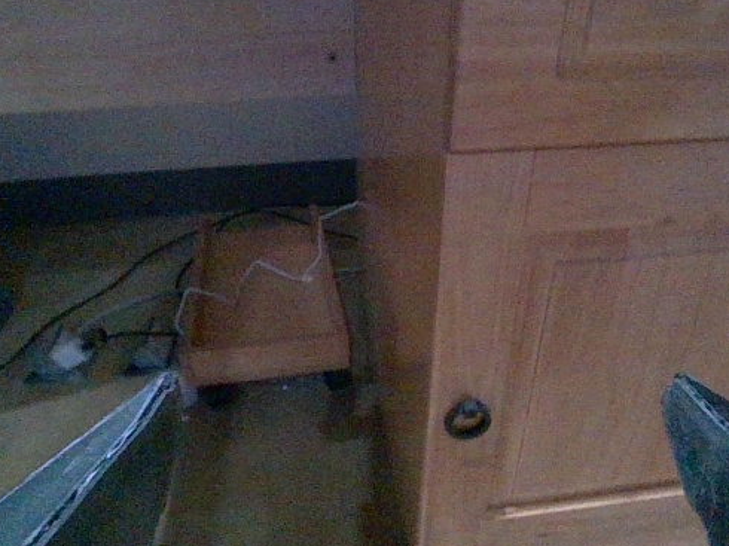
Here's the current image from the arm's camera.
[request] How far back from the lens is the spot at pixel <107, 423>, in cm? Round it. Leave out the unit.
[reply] 9
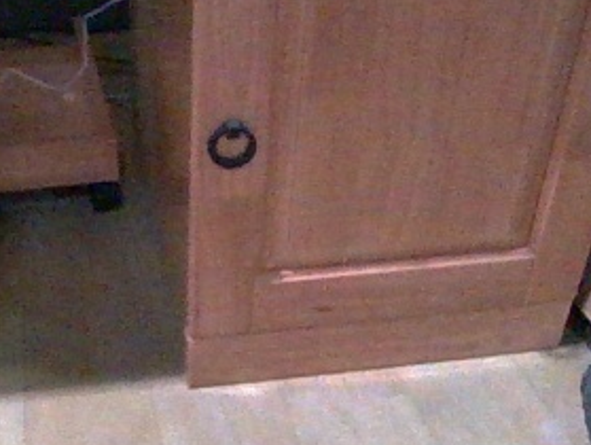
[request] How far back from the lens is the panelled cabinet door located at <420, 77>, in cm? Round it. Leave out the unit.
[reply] 73
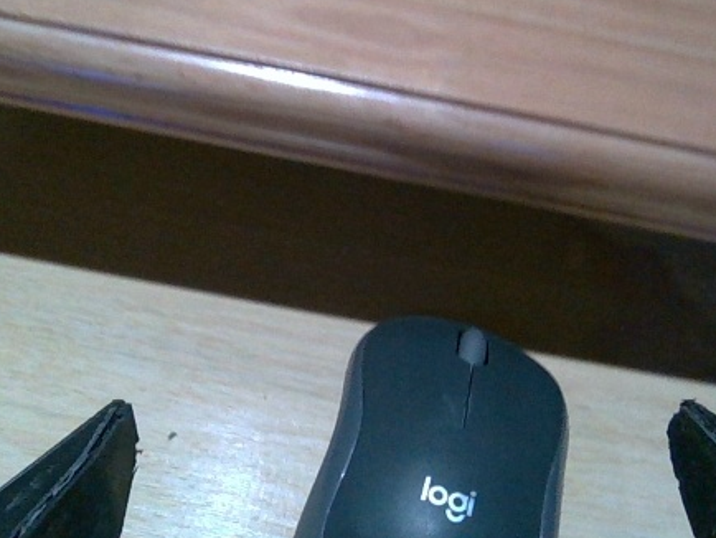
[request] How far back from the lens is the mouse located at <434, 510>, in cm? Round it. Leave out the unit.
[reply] 13
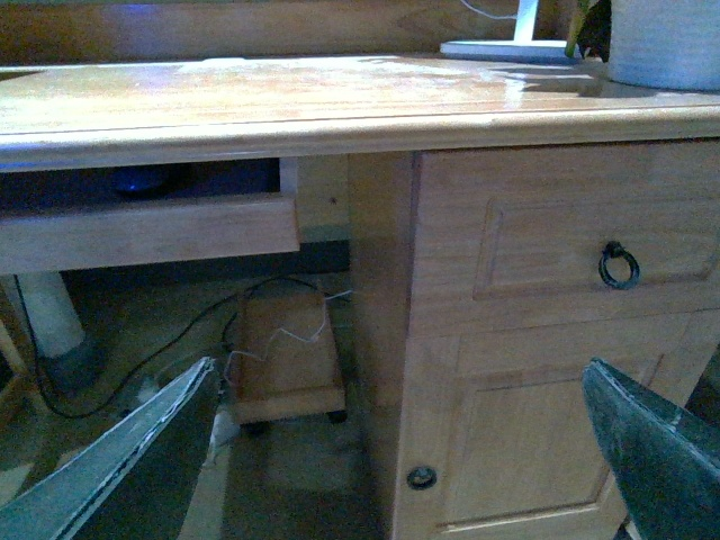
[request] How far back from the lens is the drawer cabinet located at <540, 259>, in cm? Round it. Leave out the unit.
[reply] 42
